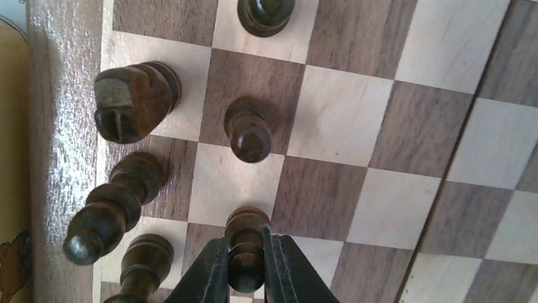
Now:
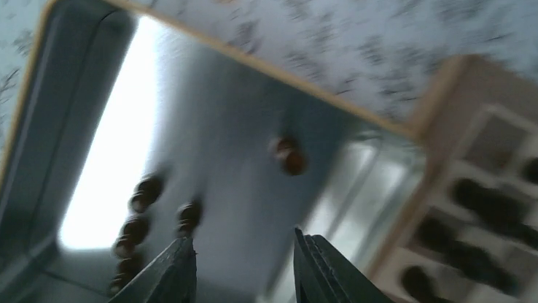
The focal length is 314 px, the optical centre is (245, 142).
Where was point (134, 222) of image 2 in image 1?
out of view
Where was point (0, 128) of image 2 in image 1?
out of view
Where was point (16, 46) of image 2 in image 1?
out of view
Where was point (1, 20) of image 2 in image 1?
out of view
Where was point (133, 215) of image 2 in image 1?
out of view
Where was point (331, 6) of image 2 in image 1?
out of view
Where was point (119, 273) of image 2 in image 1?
out of view
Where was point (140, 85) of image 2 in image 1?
out of view
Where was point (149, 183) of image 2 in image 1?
out of view
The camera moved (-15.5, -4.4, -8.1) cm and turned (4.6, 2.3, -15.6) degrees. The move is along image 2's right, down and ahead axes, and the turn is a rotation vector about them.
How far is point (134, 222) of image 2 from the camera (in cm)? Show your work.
In image 1: out of view, so can't triangulate
Estimated depth ≈ 20.0 cm
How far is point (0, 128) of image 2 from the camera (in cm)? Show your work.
In image 1: out of view, so can't triangulate
Estimated depth ≈ 19.2 cm
